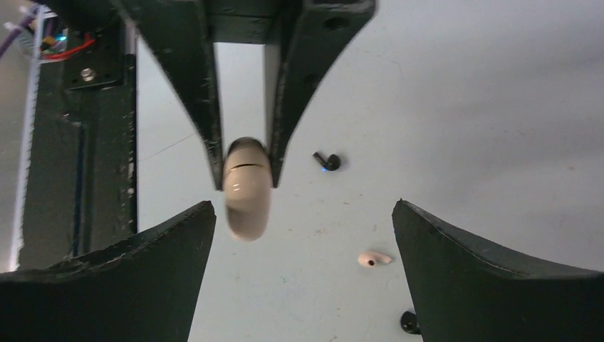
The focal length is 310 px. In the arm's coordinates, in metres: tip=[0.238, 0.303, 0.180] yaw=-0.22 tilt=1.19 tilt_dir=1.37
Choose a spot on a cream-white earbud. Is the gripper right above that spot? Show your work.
Cream-white earbud: pixel (246, 178)
Going straight down, the gripper lands at: (309, 239)
Error right in the picture ≈ -0.026 m
Error up in the picture ≈ 0.012 m
Picture right, in the arm's axes = (cos(yaw), sin(yaw)) = (cos(-0.22), sin(-0.22)) = (0.976, -0.218)
Picture up, in the arm's axes = (-sin(yaw), cos(yaw)) = (0.218, 0.976)
Move = error right × picture right + error up × picture up = -0.026 × (0.976, -0.218) + 0.012 × (0.218, 0.976) = (-0.023, 0.017) m
Target = tip + move = (0.238, 0.303) + (-0.023, 0.017) = (0.215, 0.320) m
Distance to move = √((-0.023)² + 0.017²) = 0.029 m
Lined up (within 0.02 m)? 0.029 ≥ 0.02, so no
